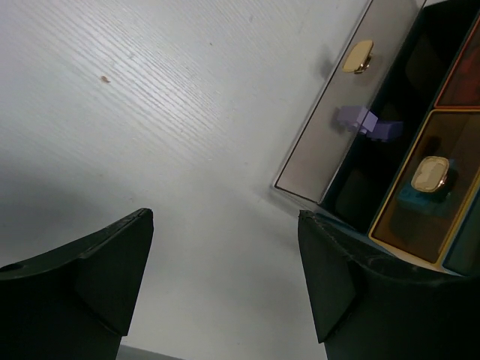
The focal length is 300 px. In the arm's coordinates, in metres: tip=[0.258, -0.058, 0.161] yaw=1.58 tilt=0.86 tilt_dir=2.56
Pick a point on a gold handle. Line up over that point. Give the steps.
Gold handle: at (357, 63)
Spot straight below the gripper: (144, 174)
Offset right in the picture ≈ 0.209 m
Offset up in the picture ≈ 0.107 m
Picture right, in the arm's axes = (cos(yaw), sin(yaw)) = (cos(1.58), sin(1.58)) = (-0.009, 1.000)
Picture up, in the arm's axes = (-sin(yaw), cos(yaw)) = (-1.000, -0.009)
Move = offset right * picture right + offset up * picture up = 0.209 * (-0.009, 1.000) + 0.107 * (-1.000, -0.009) = (-0.109, 0.208) m
Target = tip + move = (0.258, -0.058) + (-0.109, 0.208) = (0.149, 0.150) m
Length of the move = sqrt((-0.109)^2 + 0.208^2) = 0.235 m
Lined up before moving (within 0.02 m)? 0.235 >= 0.02, so no
